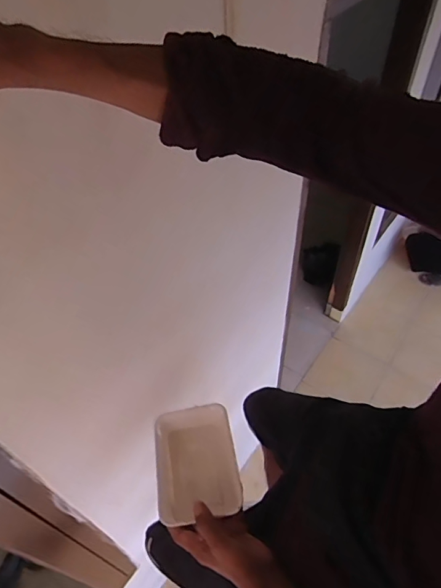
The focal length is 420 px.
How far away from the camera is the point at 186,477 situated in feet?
2.105

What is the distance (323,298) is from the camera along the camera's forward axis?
2912 millimetres

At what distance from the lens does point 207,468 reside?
2.101 feet

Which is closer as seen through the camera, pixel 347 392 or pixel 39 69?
pixel 39 69

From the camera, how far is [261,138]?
33.9 cm

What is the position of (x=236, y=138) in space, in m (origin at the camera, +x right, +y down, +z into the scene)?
(0.013, -0.125, 0.342)

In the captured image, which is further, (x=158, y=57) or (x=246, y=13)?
(x=246, y=13)

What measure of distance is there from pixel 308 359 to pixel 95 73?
246.1 cm

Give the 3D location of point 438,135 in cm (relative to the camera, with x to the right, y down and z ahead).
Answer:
(15.3, -11.2, 29.9)

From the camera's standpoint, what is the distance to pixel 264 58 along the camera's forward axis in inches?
12.92

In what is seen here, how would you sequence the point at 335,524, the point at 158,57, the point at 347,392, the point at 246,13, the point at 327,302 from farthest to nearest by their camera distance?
the point at 327,302
the point at 347,392
the point at 246,13
the point at 335,524
the point at 158,57

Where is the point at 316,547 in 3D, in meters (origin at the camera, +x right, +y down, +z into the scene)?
(0.103, 0.271, 0.454)

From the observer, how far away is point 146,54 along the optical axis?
1.034 feet

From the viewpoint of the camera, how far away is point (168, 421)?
67.5cm

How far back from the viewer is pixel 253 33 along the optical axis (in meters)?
1.225

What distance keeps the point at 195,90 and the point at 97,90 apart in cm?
7.4

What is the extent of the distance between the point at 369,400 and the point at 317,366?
37.9 cm

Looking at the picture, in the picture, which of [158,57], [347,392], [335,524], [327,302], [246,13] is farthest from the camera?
[327,302]

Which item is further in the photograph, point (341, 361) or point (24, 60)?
point (341, 361)

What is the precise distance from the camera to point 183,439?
67.2 centimetres

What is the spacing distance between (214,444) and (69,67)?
0.540 m

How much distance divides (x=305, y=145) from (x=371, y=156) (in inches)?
1.97

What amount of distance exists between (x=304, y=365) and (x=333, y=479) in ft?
7.125
